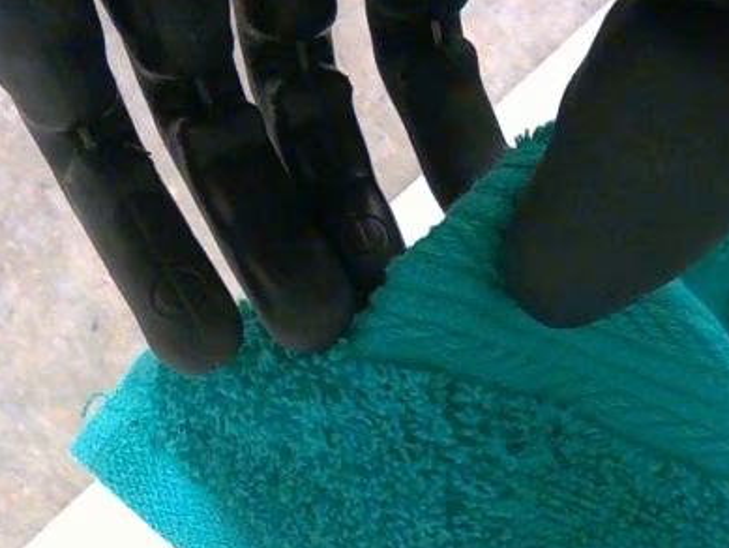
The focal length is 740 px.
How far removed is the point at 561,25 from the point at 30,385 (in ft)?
2.122

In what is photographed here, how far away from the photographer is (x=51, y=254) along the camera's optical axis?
623 mm

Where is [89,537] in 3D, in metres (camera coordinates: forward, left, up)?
(0.538, 0.206, -0.197)

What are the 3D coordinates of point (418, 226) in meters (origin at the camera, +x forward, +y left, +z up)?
(0.633, -0.047, 0.040)

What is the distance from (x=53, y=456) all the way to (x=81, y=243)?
0.609 feet

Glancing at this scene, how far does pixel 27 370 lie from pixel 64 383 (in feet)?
0.103

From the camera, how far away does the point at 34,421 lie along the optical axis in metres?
0.622

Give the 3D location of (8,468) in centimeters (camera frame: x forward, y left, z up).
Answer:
(61.5, 30.1, -16.4)

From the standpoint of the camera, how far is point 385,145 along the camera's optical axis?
74.3 centimetres

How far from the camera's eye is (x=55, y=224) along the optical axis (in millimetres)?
622

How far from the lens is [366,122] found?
733 millimetres

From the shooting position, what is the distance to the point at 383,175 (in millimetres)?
745

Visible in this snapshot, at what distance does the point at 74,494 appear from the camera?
2.091ft

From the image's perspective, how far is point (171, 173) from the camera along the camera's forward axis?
65.7cm

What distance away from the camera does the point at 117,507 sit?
55.0 cm
